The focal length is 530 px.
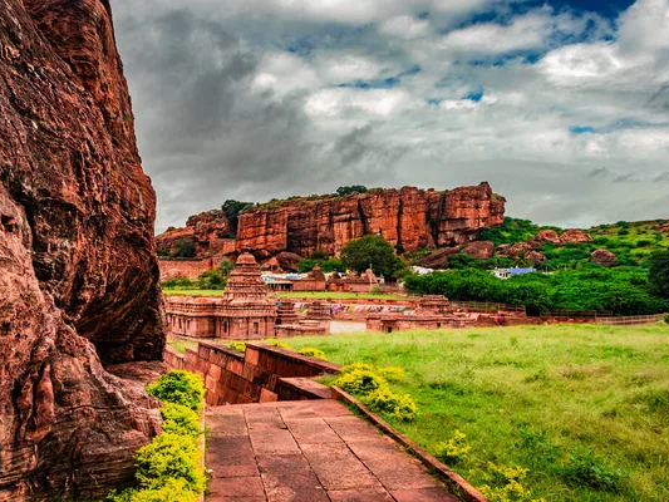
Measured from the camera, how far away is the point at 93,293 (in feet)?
15.8

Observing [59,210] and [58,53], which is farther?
[58,53]

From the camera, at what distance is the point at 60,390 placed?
3.71 meters

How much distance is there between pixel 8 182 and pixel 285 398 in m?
6.32

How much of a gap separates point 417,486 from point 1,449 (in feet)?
10.4

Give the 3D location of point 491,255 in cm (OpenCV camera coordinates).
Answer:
(2298, 65, 7652)

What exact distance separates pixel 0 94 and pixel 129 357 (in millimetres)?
4308

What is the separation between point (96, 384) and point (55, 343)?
0.48m

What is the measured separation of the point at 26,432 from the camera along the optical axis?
3284 millimetres

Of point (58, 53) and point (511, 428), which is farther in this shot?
point (511, 428)

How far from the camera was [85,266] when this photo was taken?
4.46 metres

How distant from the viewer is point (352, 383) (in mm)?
8035

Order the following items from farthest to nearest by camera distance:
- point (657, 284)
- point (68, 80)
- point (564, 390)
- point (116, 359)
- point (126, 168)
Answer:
point (657, 284) → point (564, 390) → point (116, 359) → point (126, 168) → point (68, 80)

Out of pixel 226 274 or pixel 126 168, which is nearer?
pixel 126 168

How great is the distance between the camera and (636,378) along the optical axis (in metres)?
8.63

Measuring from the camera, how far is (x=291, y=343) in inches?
635

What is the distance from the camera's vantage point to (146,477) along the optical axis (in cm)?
385

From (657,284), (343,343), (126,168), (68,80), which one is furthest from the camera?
(657,284)

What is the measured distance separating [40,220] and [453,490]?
3.86 m

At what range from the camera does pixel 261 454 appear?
213 inches

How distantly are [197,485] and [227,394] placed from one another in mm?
7953

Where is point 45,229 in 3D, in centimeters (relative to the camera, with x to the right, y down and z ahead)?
(-201, -15, 373)

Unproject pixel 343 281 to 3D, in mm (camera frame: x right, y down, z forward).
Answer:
(1017, 3485, 59651)
